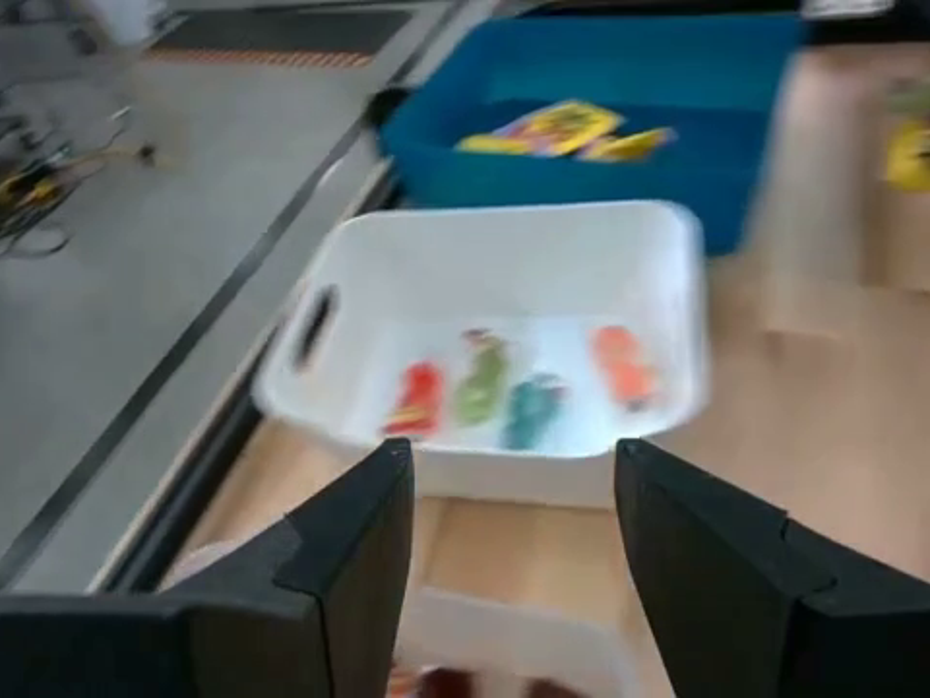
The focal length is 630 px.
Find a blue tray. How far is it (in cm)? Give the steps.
Location: (682, 70)
Endpoints: (428, 81), (768, 136)
Size in the image = √((768 - 428)² + (136 - 81)²) = 344 px
Actual size ≈ 25.8 cm
Distance = focal length × actual size / size in the image = 630 × 25.8 / 344 = 47.2 cm
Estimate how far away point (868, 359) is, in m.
0.326
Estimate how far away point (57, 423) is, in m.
1.696
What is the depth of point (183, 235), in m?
2.158
